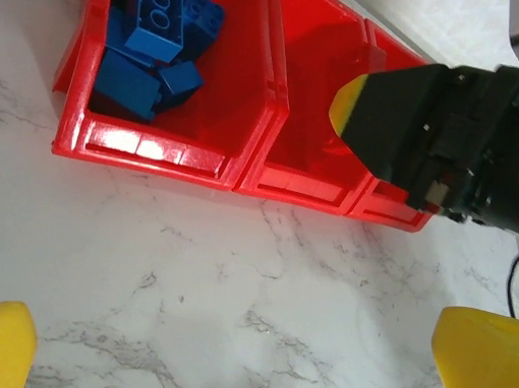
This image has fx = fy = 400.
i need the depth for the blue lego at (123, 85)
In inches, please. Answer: 9.6 inches.
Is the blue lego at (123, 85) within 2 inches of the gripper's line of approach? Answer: No.
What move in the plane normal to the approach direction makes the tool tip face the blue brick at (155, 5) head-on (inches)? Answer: 2.0 inches to the left, 2.3 inches up.
